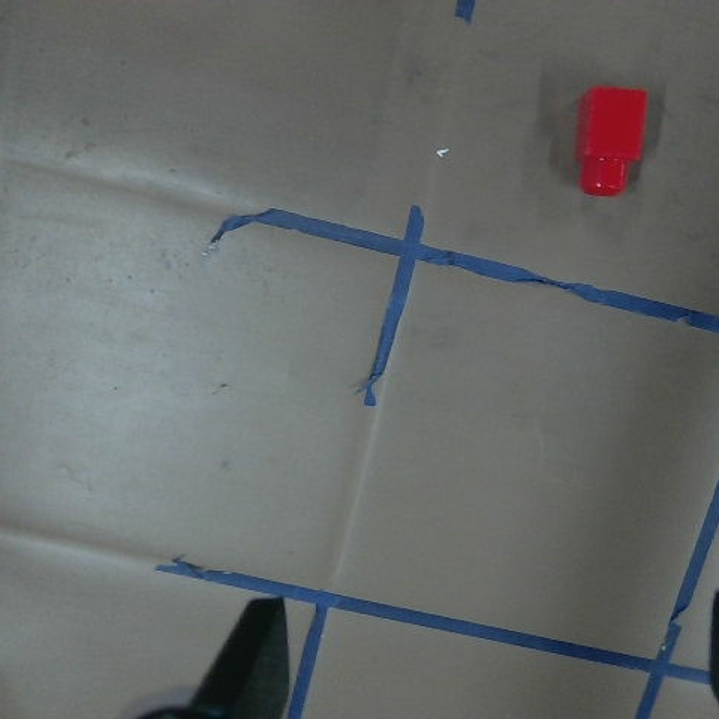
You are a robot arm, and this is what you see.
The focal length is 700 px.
Edge to edge, the red block spans 3.6 cm.
The estimate for the length of the red block is 5.8 cm.
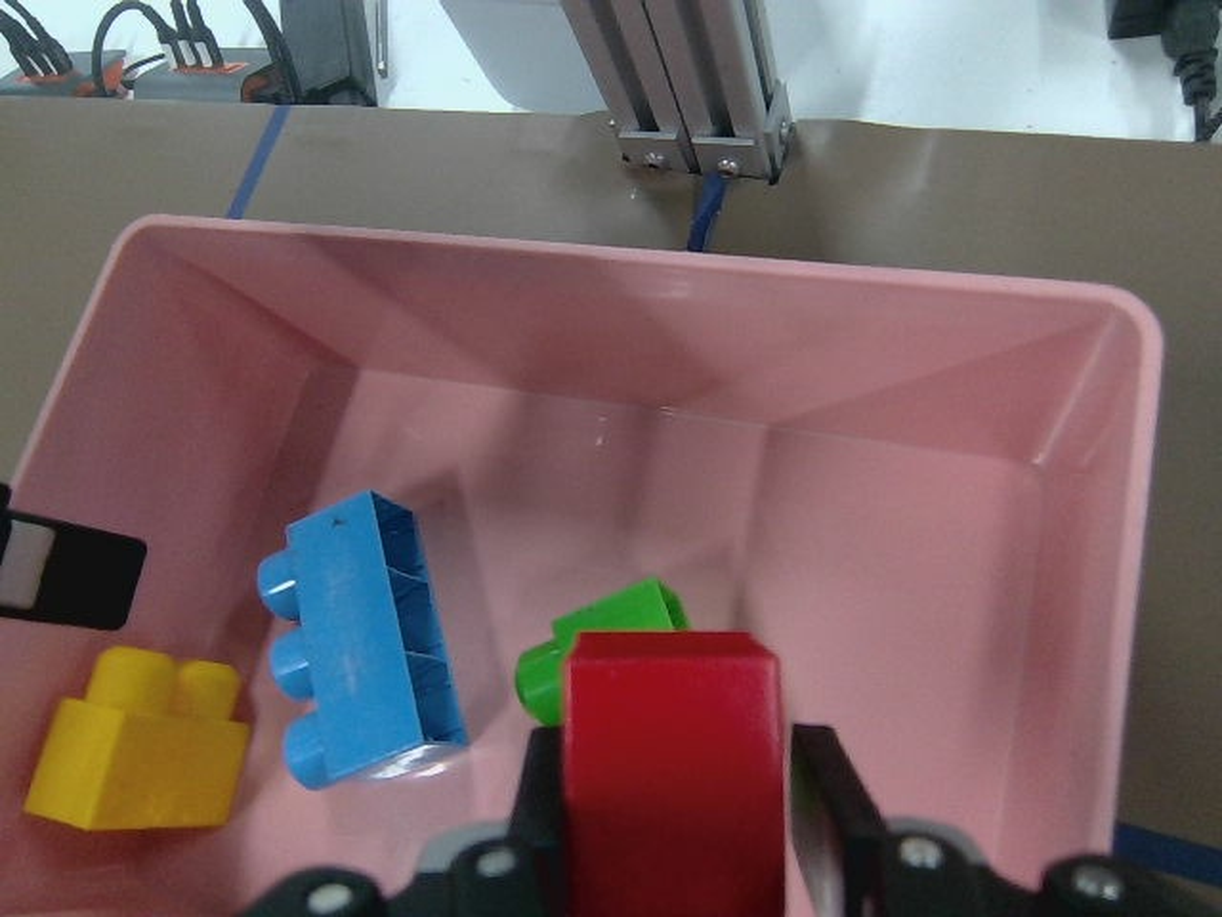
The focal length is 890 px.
Edge to edge, the yellow block at (146,753) spans 6.7 cm.
